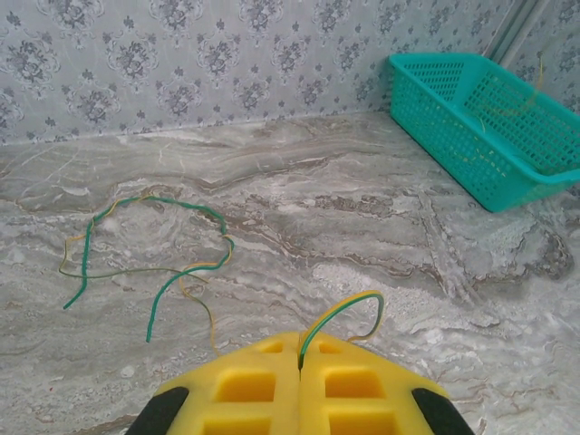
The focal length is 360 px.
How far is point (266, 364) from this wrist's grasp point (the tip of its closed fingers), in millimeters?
22

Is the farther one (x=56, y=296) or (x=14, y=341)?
(x=56, y=296)

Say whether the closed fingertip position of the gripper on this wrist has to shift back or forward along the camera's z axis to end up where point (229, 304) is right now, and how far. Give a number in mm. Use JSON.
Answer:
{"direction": "forward", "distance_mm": 272}

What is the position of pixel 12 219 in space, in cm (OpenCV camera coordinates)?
(-30.6, 0.2, 38.1)

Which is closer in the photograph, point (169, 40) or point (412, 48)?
point (169, 40)

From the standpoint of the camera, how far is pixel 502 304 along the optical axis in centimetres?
43.2

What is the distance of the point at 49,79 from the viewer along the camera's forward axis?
438mm

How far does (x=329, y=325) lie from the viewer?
1.213ft

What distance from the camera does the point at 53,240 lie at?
1.226 feet

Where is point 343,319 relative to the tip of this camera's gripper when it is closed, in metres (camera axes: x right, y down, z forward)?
(0.051, 0.073, 0.285)

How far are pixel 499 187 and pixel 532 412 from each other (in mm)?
291

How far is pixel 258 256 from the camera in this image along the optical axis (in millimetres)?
413

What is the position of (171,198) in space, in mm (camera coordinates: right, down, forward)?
(-154, -25, 446)

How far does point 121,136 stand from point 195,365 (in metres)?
0.350

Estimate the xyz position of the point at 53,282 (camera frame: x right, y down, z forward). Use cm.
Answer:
(-23.5, 6.3, 34.3)

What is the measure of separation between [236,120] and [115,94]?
190 millimetres

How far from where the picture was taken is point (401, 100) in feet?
2.079

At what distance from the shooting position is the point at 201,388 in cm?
6.4

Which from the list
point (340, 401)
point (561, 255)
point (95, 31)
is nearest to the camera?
point (340, 401)

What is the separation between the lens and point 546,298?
0.453 meters

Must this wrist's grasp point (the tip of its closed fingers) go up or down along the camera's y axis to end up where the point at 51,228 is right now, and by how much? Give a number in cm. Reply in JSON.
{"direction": "up", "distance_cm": 2.3}

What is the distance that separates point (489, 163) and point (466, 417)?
1.107ft

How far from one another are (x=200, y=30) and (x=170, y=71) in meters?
0.070

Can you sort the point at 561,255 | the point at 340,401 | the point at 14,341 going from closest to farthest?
the point at 340,401 < the point at 14,341 < the point at 561,255

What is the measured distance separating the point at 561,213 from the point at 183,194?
0.603 meters

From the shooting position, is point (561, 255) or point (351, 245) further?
point (561, 255)

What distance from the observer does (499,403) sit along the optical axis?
348mm
